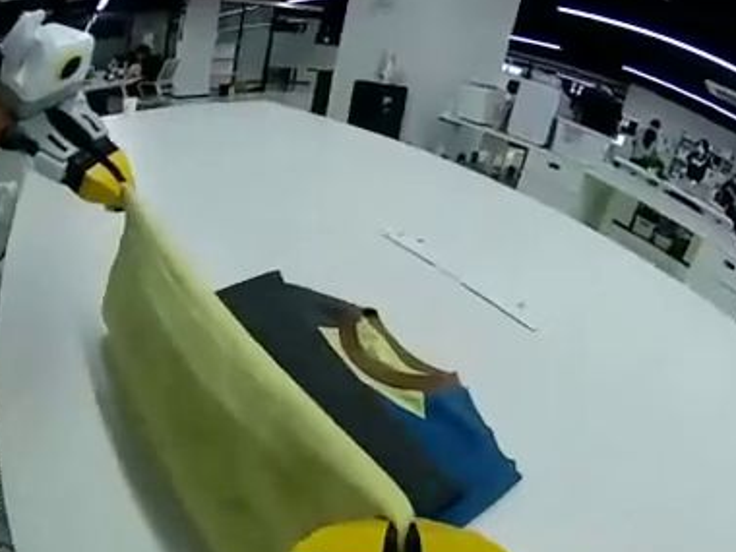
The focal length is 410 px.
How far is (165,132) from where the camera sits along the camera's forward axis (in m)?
1.145

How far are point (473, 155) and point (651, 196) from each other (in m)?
1.311

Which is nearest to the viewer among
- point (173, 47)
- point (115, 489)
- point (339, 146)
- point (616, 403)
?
point (115, 489)

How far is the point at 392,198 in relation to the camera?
809 millimetres

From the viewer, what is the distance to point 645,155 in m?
3.916

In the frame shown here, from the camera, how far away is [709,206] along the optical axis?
3.387m

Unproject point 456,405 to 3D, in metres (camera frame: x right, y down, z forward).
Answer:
(0.076, 0.112, 0.335)

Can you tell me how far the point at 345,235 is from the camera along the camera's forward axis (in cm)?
61.7

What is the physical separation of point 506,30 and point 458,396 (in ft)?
10.957

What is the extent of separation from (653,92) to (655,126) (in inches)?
22.07

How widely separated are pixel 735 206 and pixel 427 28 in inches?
167.09

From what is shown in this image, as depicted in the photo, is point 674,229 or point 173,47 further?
point 173,47

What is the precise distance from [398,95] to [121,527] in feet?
8.904

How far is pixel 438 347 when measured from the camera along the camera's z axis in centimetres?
41.7

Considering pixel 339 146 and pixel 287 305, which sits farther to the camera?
pixel 339 146

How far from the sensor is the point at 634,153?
4.073 meters

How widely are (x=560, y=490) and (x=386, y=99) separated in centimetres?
262.7

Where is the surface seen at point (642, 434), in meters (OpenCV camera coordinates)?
(0.292, 0.161, 0.339)

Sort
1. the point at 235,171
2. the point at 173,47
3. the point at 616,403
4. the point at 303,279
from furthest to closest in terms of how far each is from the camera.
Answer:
1. the point at 173,47
2. the point at 235,171
3. the point at 303,279
4. the point at 616,403

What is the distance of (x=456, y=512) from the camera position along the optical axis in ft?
0.805

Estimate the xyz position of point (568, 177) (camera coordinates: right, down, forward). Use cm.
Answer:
(109.3, -57.7, 203.2)

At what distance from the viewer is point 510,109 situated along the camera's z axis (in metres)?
2.289

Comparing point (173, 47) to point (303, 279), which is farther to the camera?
point (173, 47)
